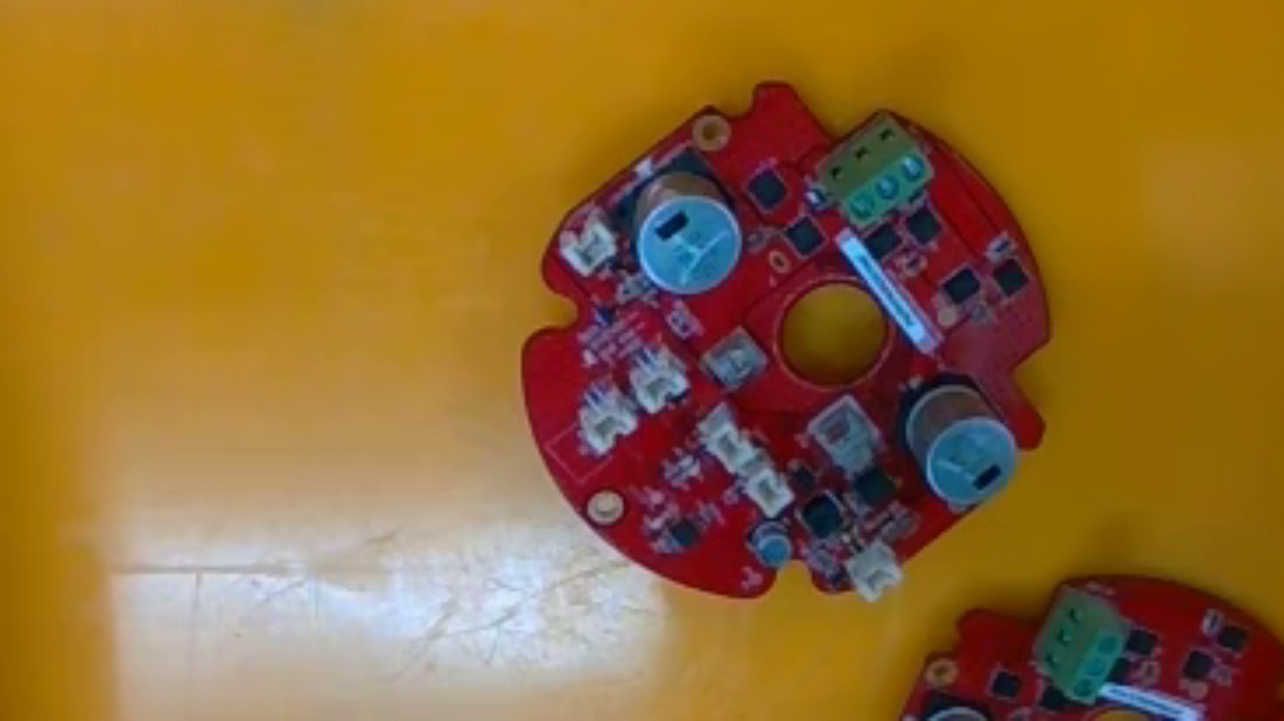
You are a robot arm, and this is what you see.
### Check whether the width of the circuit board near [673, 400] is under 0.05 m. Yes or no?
No.

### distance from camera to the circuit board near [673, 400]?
0.235 m.

